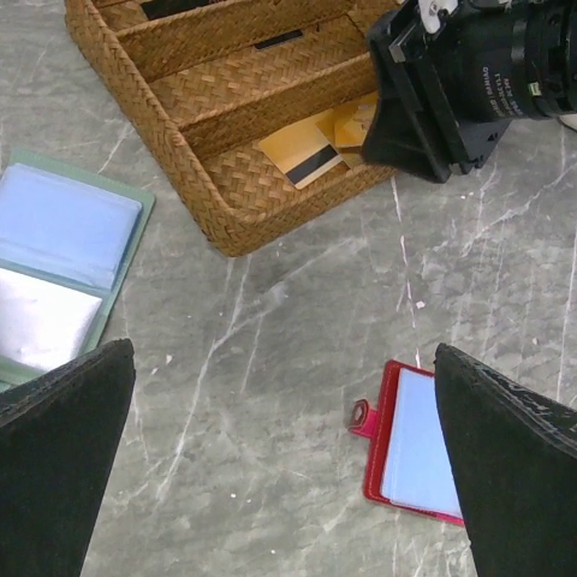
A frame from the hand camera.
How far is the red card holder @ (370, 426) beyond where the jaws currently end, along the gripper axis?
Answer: Around 8.4 cm to go.
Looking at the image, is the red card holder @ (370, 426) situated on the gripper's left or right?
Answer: Right, judging by the image.
